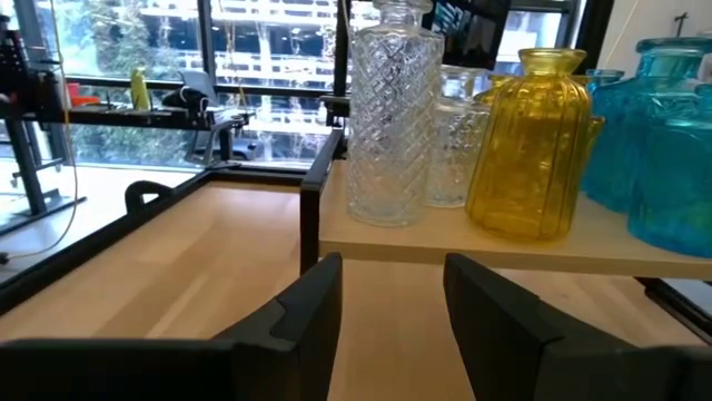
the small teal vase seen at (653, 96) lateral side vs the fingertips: right
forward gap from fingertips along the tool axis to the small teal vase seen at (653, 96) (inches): 7
